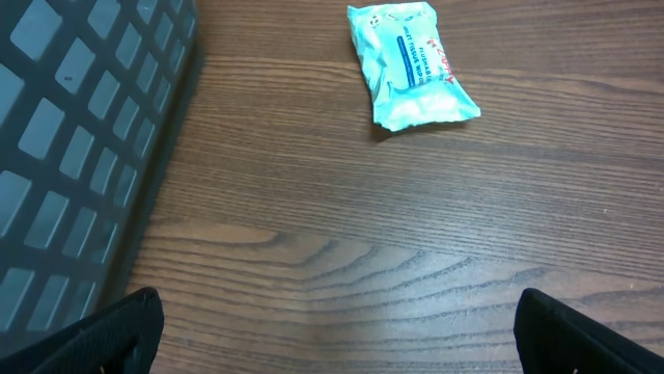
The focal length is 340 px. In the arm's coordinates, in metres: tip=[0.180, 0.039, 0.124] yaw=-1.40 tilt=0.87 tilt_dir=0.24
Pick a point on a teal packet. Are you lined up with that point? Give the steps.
Teal packet: at (418, 94)
Going straight down, the gripper lands at: (348, 322)
Error right in the image ≈ 0.054 m
Error up in the image ≈ 0.157 m
Image right, in the arm's axes = (cos(yaw), sin(yaw)) = (cos(-1.40), sin(-1.40)) = (0.170, -0.985)
Image up, in the arm's axes = (-sin(yaw), cos(yaw)) = (0.985, 0.170)
Move = error right * image right + error up * image up = 0.054 * (0.170, -0.985) + 0.157 * (0.985, 0.170) = (0.164, -0.026) m
Goal = tip + move = (0.180, 0.039) + (0.164, -0.026) = (0.344, 0.013) m
Distance to move = sqrt(0.164^2 + (-0.026)^2) = 0.166 m
Lined up (within 0.02 m)? 0.166 >= 0.02, so no
